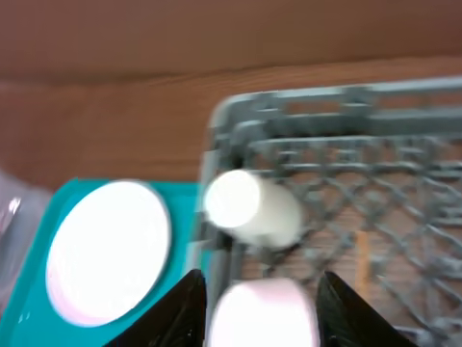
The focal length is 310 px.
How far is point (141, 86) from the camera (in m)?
0.562
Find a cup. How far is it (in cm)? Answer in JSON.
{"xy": [253, 207], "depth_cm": 27.7}
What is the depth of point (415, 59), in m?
0.414
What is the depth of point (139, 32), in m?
0.453
